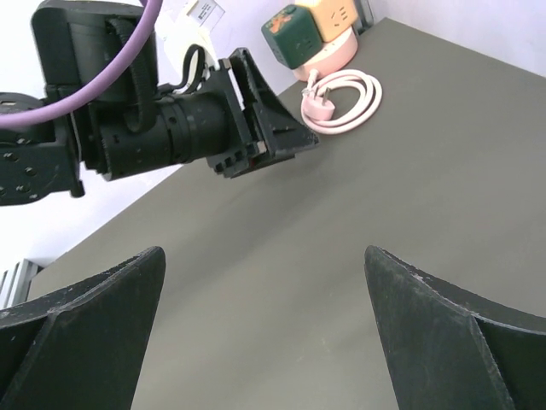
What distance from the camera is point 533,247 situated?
23.0 cm

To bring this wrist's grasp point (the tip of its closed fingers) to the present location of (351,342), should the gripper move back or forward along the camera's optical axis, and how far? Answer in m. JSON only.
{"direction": "forward", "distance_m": 0.106}

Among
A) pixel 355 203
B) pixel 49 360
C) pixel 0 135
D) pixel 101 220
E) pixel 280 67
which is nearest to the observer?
pixel 49 360

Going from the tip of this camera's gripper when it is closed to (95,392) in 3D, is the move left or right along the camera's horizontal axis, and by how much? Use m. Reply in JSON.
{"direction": "left", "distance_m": 0.044}

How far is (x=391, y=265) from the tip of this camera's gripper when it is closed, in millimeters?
54

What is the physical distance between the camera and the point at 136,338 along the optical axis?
0.380 feet

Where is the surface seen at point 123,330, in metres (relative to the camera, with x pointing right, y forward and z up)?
(-0.047, 0.105, -0.039)

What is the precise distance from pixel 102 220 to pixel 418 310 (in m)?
0.635

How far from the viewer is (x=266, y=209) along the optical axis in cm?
38.2

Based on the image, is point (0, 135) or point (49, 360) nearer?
point (49, 360)

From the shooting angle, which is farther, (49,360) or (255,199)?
(255,199)

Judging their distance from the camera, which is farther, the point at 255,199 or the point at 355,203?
the point at 255,199

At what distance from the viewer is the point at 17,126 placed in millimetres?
200

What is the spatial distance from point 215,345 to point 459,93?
1.144 feet

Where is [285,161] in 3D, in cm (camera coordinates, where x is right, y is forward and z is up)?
(1.5, 41.4, 5.8)

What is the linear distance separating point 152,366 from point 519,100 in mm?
433

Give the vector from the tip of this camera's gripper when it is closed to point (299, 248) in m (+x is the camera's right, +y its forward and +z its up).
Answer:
(0.030, 0.179, -0.020)

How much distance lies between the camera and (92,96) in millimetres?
206

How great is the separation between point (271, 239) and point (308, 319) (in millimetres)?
99

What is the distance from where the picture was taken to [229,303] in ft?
1.092

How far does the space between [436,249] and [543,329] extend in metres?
0.213

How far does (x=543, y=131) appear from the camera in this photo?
0.273m

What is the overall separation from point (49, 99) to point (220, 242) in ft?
0.733

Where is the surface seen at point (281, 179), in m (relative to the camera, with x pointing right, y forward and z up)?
(0.011, 0.398, 0.033)

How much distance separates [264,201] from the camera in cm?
39.1

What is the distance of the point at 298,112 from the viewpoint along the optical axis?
45.7 cm

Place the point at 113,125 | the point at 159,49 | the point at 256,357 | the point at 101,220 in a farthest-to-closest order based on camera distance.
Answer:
the point at 101,220 > the point at 159,49 > the point at 256,357 > the point at 113,125
